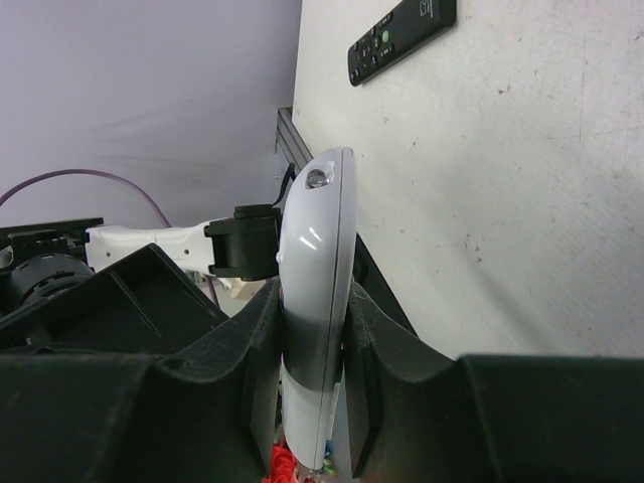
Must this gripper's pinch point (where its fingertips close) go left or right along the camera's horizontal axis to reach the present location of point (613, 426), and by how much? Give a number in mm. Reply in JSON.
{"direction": "right", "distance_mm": 26}

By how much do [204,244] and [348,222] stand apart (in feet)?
1.284

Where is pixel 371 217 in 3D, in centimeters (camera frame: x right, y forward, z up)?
(5.5, 41.9, 2.3)

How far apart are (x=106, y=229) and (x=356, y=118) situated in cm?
34.8

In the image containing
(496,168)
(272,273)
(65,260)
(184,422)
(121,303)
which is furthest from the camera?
(272,273)

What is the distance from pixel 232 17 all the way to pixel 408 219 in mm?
441

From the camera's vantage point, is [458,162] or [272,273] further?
[272,273]

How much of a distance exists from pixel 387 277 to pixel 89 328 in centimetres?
28.3

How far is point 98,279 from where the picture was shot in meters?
0.180

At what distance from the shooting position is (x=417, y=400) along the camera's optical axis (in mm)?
46

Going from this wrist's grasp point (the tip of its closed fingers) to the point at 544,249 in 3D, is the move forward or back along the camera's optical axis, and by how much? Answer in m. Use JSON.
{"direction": "forward", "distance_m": 0.070}

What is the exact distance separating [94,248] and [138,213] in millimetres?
253

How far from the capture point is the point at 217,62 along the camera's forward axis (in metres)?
0.618

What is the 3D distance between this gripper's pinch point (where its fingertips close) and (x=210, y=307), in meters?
0.052

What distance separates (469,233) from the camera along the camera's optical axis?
0.277 metres

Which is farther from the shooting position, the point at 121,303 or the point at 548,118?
the point at 548,118

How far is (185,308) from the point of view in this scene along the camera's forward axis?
0.176m

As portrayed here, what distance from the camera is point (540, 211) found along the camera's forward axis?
8.62 inches

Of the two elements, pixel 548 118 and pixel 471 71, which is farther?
pixel 471 71

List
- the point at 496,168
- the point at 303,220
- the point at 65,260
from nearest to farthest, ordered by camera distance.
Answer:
1. the point at 303,220
2. the point at 496,168
3. the point at 65,260

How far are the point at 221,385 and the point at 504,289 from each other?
23.9 centimetres

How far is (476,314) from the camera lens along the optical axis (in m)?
0.279

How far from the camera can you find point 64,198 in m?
0.673

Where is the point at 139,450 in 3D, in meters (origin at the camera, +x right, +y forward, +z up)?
(-0.017, 0.037, -0.020)

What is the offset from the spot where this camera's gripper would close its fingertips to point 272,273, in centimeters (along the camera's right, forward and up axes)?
(-5.3, 31.7, -2.0)

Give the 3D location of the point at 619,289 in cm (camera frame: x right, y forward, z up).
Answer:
(14.0, 18.3, -2.3)

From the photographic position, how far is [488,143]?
9.87 inches
